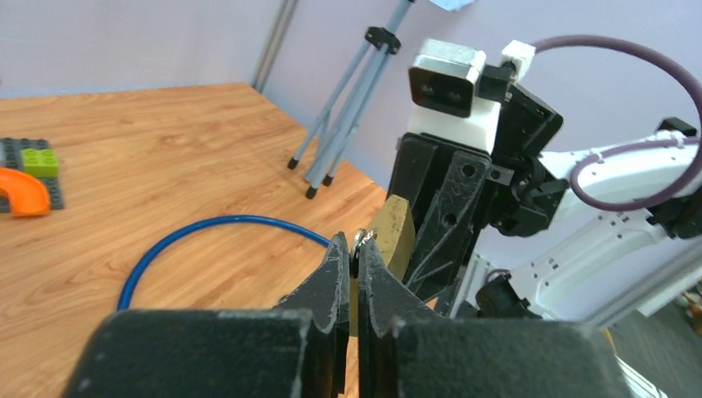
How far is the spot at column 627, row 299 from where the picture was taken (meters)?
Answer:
0.743m
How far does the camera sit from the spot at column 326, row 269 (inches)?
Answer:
4.1in
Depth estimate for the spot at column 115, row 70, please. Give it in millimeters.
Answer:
638mm
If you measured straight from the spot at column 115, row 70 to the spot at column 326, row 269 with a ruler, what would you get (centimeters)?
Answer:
73.1cm
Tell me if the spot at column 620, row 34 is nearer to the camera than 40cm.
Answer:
no
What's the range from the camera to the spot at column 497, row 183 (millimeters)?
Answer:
234mm
